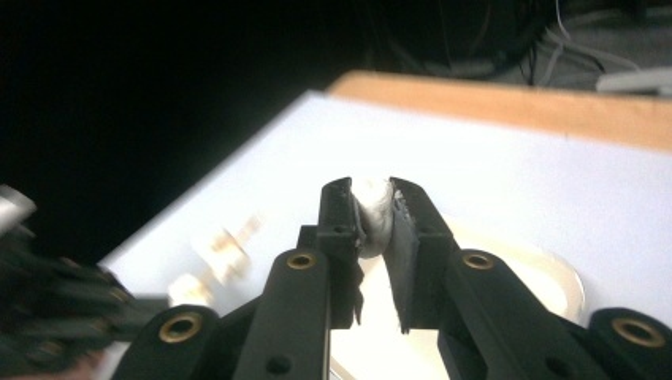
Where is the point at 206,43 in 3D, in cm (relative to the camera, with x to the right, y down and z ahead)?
(-37.6, -42.8, 100.3)

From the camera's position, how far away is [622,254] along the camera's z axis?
0.237m

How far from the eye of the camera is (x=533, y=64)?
1.444 meters

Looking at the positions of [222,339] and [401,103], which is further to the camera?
[401,103]

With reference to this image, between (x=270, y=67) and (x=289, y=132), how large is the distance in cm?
72.2

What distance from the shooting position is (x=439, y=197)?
0.334 m

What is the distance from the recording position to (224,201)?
0.470m

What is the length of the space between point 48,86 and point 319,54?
2.762ft

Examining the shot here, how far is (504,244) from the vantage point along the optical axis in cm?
25.7

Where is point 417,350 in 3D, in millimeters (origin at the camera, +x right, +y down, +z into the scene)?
(58, 113, 241)

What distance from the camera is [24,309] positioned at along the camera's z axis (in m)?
0.195

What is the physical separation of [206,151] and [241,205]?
0.687 m

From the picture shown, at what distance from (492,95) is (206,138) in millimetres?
855

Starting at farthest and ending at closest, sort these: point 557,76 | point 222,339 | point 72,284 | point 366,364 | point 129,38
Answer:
point 557,76
point 129,38
point 366,364
point 72,284
point 222,339

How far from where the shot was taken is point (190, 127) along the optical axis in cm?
101.6

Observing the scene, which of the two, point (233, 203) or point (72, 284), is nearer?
point (72, 284)

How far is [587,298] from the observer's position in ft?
0.740

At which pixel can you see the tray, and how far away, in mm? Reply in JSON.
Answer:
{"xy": [566, 288], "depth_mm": 226}
